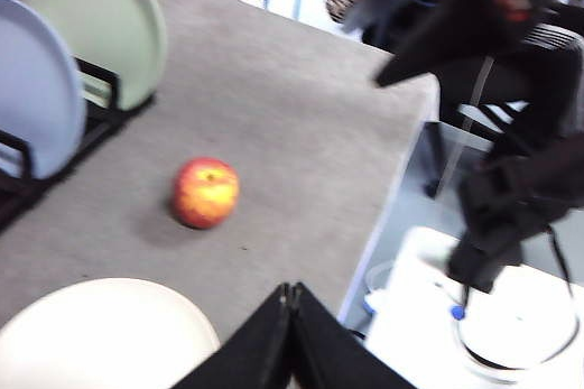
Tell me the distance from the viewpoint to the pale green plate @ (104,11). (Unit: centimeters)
65.2

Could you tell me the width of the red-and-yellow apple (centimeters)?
7.2

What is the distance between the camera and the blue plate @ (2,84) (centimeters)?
56.7

